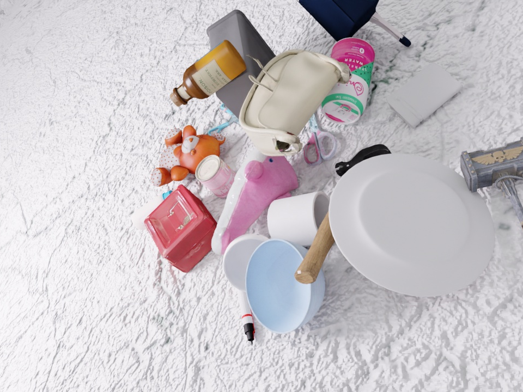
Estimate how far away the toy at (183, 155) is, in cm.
116.7
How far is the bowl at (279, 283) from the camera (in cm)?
82.1
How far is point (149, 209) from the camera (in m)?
1.132
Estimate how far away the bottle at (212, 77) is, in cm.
96.5
